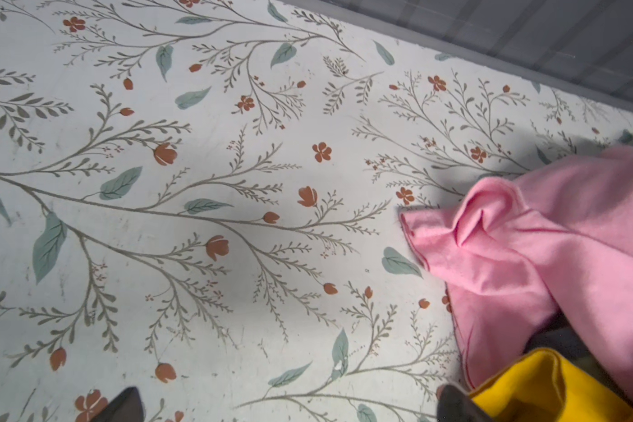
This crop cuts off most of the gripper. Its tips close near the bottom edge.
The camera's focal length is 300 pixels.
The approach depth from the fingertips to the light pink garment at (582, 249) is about 0.081 metres.
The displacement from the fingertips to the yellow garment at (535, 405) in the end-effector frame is 0.147 metres to the right, 0.079 metres down and 0.053 metres forward.
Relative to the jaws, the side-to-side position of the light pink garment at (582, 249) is 0.164 metres to the right.
